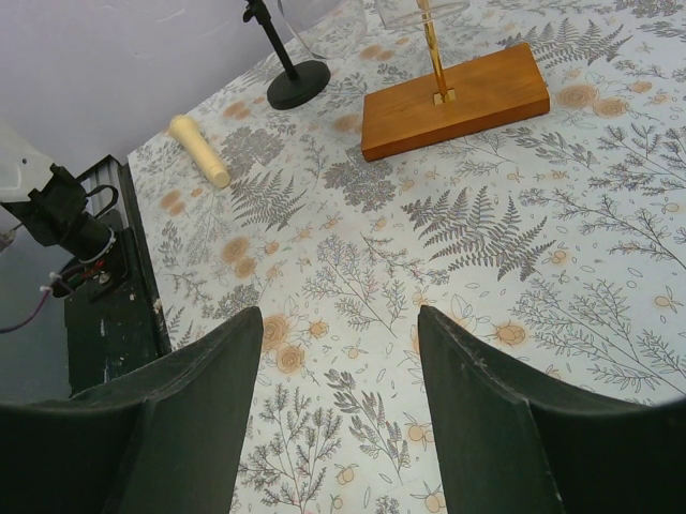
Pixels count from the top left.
What is the depth value of the pale wooden cylinder? Answer not visible if you can't see it. -> 662 millimeters
Which of the spot at (251, 71) or the spot at (302, 154) is the shorter distance from the camera? -> The spot at (302, 154)
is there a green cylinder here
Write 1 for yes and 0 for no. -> 0
